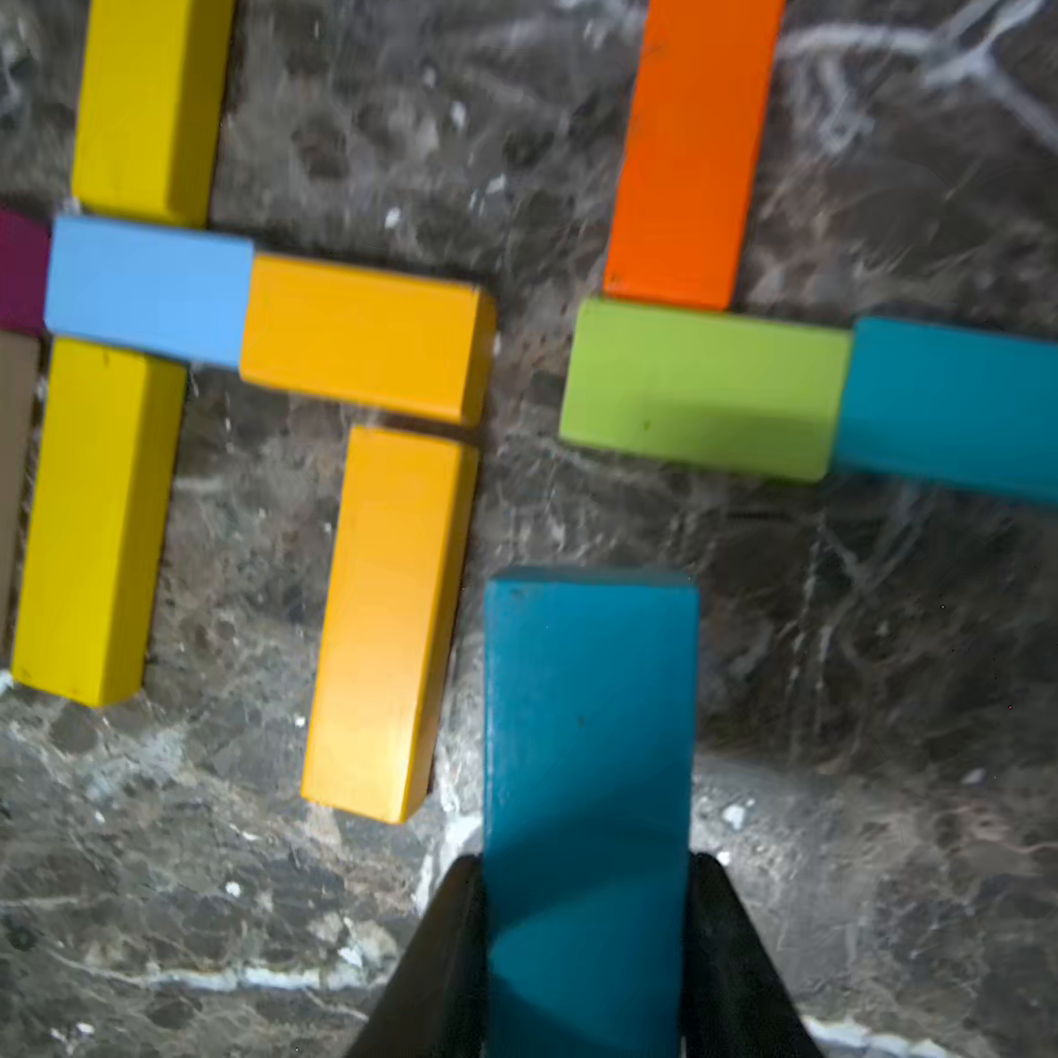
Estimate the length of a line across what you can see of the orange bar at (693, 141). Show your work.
Physical size ≈ 2.9 cm
Edges: (628, 131), (759, 153)
Size in the image = √((759 - 628)² + (153 - 131)²) = 133 px
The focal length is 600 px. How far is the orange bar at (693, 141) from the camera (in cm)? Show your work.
Depth = focal length · physical size / size in the image = 600 · 2.9 / 133 = 13.1 cm
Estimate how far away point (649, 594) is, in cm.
8.1
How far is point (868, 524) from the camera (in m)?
0.144
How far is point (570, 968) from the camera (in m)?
0.083
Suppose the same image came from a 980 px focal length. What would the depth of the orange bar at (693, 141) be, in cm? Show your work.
Depth = focal length · physical size / size in the image = 980 · 2.9 / 133 = 21.4 cm
